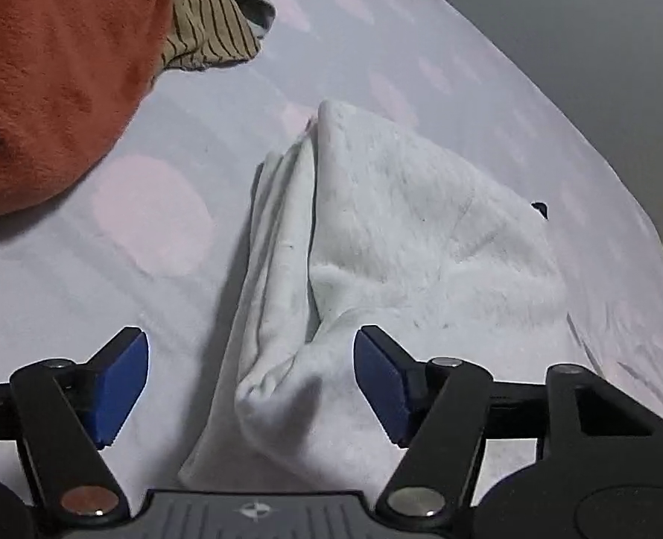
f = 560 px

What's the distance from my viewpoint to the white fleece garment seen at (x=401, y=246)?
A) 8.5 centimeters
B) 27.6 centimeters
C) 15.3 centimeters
B
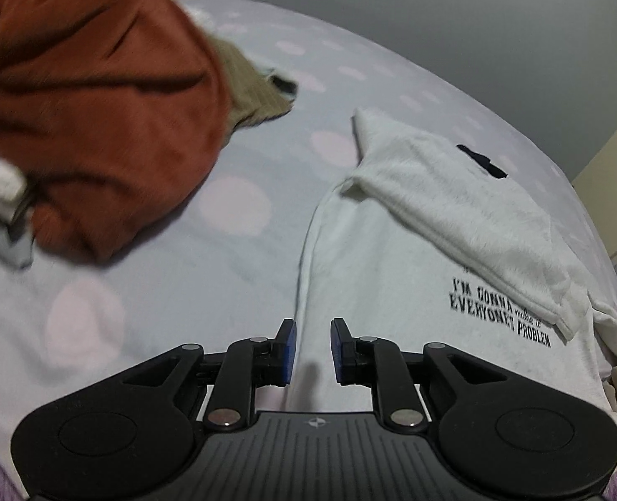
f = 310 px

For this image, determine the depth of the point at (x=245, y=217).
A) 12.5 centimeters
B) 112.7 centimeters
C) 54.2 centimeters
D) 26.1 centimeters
D
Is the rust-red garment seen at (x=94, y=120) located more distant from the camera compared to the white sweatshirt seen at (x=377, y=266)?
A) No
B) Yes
A
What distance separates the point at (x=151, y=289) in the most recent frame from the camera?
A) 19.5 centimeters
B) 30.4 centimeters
A
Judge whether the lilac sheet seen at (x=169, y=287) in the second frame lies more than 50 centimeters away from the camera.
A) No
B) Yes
A
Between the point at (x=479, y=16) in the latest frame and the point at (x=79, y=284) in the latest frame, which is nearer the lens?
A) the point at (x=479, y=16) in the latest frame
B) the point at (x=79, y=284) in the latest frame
B
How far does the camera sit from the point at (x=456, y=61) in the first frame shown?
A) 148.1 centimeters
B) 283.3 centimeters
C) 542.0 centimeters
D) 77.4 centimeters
D
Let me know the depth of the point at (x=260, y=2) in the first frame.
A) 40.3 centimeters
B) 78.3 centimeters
A
